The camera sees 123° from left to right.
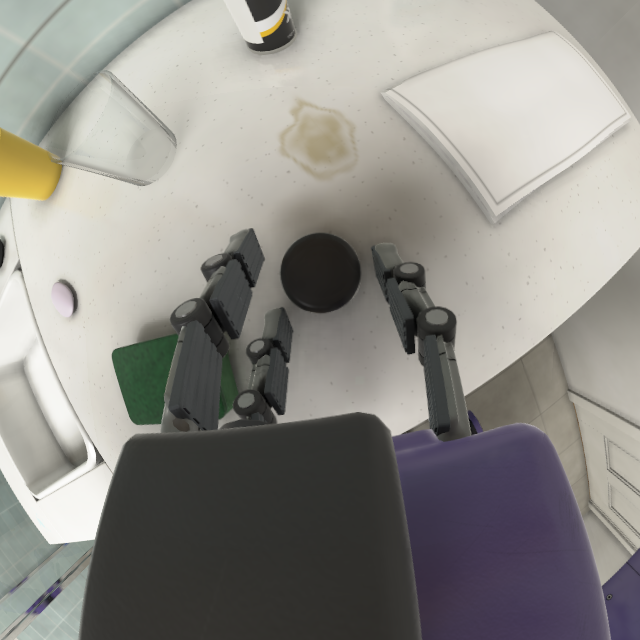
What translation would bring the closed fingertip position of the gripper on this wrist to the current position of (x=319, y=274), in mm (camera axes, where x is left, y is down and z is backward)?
(3, -10, -8)

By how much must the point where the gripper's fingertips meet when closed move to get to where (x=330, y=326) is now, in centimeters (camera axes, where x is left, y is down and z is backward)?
(-0.5, 1.9, -5.3)

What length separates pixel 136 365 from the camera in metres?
0.19

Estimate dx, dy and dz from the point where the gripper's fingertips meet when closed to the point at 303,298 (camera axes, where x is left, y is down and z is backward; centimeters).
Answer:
(1.2, 0.3, -1.0)

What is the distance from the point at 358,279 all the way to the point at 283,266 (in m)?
0.04

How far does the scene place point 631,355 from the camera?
0.52 m

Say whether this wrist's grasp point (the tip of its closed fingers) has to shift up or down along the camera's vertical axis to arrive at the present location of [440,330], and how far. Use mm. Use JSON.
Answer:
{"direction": "down", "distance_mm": 19}

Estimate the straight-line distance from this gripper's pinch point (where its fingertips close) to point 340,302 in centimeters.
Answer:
1.3

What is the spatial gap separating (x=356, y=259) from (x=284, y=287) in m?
0.04

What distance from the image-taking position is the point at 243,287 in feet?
0.41

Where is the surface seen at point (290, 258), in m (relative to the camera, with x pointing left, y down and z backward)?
(0.016, -0.034, -0.162)

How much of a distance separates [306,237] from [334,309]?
4.3 centimetres

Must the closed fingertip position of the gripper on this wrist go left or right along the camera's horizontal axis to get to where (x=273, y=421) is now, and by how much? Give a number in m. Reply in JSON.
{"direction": "left", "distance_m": 0.025}

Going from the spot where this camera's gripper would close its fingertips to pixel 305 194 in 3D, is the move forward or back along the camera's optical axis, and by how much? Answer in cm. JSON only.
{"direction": "forward", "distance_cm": 4.6}

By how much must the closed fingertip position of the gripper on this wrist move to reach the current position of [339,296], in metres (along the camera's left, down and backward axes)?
(-0.008, 0.002, -0.008)

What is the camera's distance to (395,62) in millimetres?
178

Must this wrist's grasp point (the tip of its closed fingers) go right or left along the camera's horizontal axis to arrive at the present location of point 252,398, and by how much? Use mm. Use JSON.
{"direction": "left", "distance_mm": 33}

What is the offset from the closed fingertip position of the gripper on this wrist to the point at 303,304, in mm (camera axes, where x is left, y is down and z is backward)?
(12, 6, -11)

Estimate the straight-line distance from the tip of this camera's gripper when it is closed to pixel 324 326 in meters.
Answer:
0.06

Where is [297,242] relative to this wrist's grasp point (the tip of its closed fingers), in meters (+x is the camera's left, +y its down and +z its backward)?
(0.015, -0.028, -0.008)
